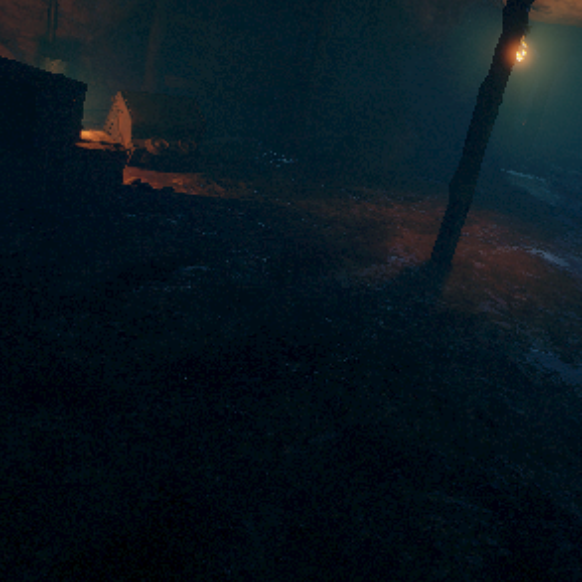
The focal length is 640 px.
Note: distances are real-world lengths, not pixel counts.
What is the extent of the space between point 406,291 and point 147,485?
5.26 m

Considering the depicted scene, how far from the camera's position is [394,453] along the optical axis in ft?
20.1

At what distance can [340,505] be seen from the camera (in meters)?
5.51

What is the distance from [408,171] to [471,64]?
4.14 m

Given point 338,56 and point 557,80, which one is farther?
point 557,80

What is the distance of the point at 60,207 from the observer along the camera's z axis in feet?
32.7

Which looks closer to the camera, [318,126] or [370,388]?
[370,388]

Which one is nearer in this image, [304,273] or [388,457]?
[388,457]

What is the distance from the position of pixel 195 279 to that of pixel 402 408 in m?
3.22

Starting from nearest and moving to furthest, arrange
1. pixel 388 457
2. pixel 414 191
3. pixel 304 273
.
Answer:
pixel 388 457, pixel 304 273, pixel 414 191

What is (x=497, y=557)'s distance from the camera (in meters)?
5.13

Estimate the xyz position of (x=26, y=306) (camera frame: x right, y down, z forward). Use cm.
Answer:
(-273, 12, 744)

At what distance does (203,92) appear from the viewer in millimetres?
14715

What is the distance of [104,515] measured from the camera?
5.03 meters

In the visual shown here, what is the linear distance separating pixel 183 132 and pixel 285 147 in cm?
342

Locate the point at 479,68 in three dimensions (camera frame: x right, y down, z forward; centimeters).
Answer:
(554, -653, 1746)

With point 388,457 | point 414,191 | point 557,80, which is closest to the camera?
point 388,457

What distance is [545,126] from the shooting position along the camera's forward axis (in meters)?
26.6

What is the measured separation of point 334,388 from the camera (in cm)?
682

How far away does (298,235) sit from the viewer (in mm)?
10668

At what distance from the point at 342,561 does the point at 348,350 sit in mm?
2796

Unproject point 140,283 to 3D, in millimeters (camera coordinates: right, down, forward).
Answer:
(-1768, -138, 8260)

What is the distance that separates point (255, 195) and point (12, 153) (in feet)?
13.4
